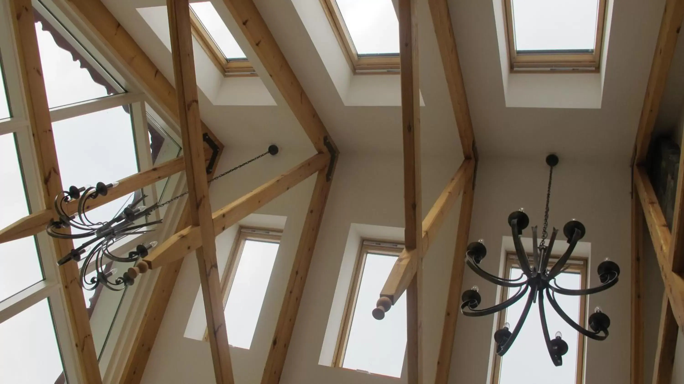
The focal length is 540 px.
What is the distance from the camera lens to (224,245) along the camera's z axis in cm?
491

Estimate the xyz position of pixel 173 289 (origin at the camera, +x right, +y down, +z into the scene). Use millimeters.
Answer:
(-1498, 870, 4777)

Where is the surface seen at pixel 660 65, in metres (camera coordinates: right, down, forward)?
(1.77, -0.71, 2.99)

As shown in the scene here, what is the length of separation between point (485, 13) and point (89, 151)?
3.24 meters

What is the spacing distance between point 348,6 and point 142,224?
2216 millimetres

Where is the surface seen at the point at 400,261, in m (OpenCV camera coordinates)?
(0.30, 0.36, 2.80)

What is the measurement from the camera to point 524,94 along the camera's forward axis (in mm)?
3877

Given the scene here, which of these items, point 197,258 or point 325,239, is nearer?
point 197,258

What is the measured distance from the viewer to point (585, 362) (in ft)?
11.4

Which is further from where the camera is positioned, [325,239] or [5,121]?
[325,239]

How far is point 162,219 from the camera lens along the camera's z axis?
195 inches

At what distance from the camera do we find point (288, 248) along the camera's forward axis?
456cm

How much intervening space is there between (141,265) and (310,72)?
210 centimetres

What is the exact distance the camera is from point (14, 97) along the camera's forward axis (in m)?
3.74

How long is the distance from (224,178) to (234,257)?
0.78 metres

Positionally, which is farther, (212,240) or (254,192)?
(254,192)

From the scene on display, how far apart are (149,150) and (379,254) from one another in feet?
7.45

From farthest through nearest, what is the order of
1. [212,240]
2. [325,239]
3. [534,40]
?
1. [325,239]
2. [534,40]
3. [212,240]

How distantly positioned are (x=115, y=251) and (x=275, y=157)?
1.61 meters

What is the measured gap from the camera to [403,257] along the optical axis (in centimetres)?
285

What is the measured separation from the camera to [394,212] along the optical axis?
14.6 feet

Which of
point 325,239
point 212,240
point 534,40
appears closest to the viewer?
point 212,240

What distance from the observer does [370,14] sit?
162 inches
